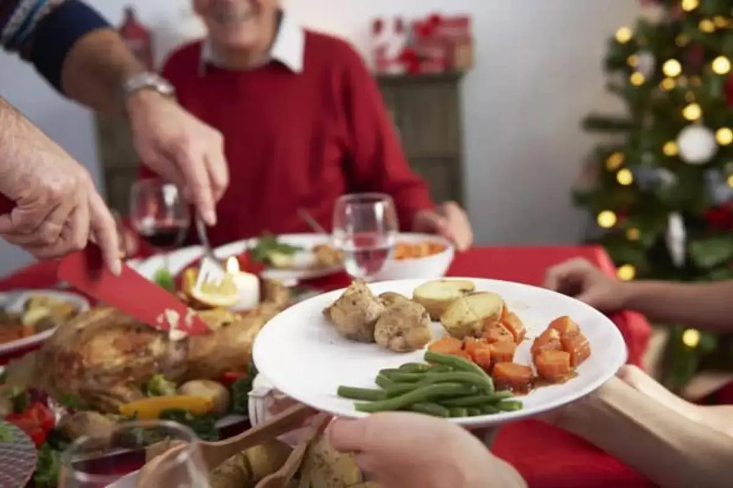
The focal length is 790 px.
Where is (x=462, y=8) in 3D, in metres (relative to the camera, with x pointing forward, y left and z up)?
(3.43, -0.42, 1.03)

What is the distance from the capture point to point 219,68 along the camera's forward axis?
209 centimetres

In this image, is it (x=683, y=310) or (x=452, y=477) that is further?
(x=683, y=310)

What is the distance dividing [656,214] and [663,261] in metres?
0.19

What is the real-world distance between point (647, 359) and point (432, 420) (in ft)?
7.09

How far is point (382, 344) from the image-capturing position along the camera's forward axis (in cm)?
73

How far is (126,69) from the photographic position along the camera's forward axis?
1.44 meters

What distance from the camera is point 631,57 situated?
2799 millimetres

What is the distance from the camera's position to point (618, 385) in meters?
0.83

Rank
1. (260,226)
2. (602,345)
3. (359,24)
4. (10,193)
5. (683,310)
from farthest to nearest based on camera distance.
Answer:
1. (359,24)
2. (260,226)
3. (683,310)
4. (10,193)
5. (602,345)

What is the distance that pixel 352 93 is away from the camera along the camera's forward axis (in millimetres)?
2055

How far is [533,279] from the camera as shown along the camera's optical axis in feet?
4.32

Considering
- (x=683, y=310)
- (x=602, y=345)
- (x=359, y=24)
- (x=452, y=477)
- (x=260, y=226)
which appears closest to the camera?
(x=452, y=477)

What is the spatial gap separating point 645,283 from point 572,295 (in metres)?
0.14

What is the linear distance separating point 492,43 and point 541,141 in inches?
19.3

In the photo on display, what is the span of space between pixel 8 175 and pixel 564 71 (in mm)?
2937

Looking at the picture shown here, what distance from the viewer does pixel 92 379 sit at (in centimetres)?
83

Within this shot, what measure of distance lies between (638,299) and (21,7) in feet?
3.89

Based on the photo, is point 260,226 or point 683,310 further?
point 260,226

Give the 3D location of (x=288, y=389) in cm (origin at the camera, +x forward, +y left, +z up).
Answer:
(63, 6, -12)

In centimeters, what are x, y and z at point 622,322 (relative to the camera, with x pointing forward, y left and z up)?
(119, -39, -12)

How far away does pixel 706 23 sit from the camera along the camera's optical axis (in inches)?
104
